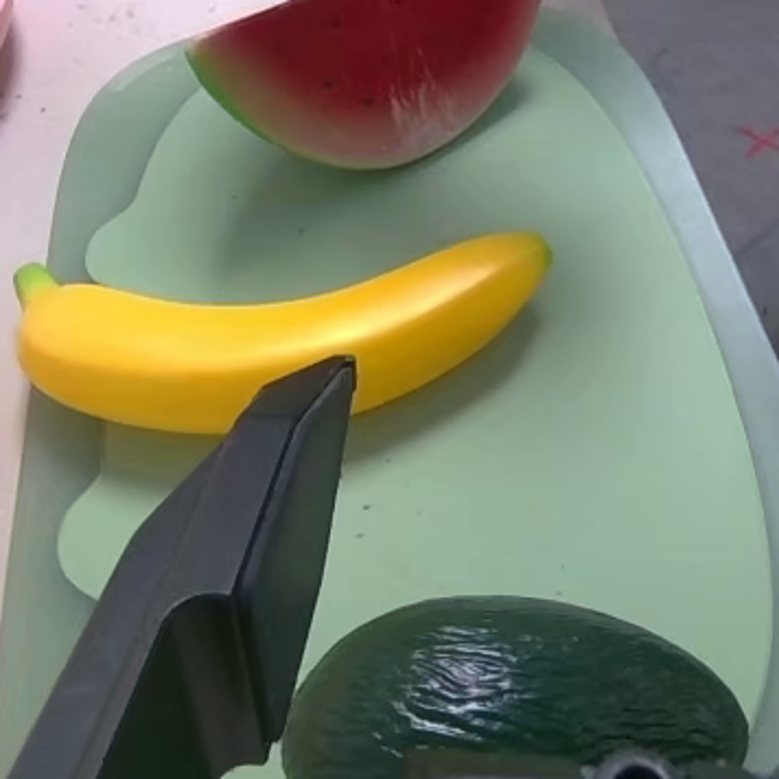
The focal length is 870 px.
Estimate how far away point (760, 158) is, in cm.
142.1
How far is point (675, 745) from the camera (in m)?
0.149
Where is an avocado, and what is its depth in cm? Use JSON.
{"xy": [500, 707], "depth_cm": 13.7}
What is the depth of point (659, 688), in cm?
15.3
